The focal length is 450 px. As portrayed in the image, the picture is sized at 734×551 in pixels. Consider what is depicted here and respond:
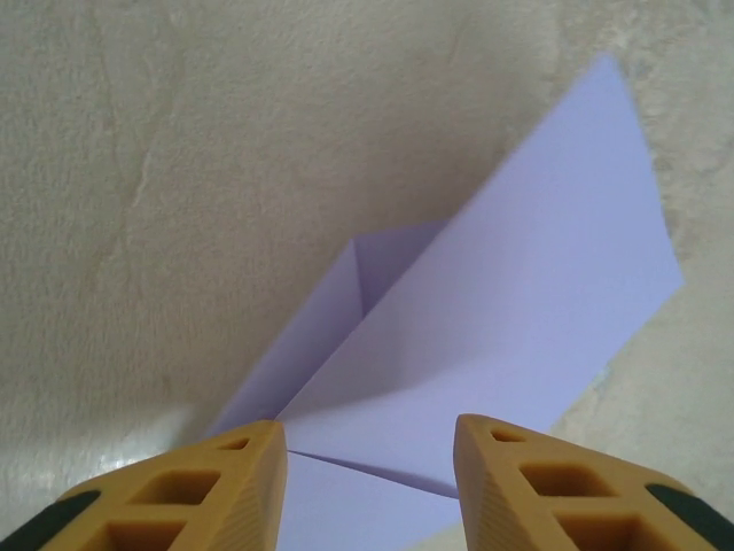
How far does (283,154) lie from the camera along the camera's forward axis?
4.11 inches

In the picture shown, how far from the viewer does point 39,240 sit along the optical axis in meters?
0.087

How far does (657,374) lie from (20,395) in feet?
0.720

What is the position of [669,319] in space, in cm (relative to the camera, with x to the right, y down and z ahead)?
(12.8, 2.0, 18.4)

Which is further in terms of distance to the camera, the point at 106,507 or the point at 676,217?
the point at 676,217

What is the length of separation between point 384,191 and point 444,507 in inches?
4.00

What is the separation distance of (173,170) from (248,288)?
31 mm

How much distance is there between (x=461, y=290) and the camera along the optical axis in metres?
0.119

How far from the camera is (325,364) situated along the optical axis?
4.34 inches

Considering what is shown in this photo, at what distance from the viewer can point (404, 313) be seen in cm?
11.5

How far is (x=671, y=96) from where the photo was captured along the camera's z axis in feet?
0.518

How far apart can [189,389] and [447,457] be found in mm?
78

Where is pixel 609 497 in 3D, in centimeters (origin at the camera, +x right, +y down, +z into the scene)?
(3.4, 3.1, 6.0)

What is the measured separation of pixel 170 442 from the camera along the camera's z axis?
0.106 m

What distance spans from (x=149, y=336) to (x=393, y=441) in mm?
70

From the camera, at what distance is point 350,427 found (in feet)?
0.386

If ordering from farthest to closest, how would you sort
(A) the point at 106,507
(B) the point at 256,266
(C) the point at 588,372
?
(C) the point at 588,372 → (B) the point at 256,266 → (A) the point at 106,507

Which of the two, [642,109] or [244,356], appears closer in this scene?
[244,356]

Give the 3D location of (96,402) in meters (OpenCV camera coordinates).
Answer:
(-0.059, 0.029, 0.098)

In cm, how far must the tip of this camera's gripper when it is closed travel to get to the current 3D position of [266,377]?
3.3

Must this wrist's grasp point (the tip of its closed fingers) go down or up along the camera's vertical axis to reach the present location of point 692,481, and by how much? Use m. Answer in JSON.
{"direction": "down", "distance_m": 0.069}

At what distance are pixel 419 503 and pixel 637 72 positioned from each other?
0.157 metres

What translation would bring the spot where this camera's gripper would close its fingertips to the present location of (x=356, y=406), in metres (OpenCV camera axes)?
(-0.002, 0.001, 0.023)

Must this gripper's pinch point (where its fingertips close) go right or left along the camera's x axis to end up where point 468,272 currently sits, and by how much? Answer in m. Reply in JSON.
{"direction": "right", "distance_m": 0.027}

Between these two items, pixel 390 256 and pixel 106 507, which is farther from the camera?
pixel 390 256

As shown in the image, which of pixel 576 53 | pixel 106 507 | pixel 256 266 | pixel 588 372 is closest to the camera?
pixel 106 507

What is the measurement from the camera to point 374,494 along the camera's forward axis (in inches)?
5.04
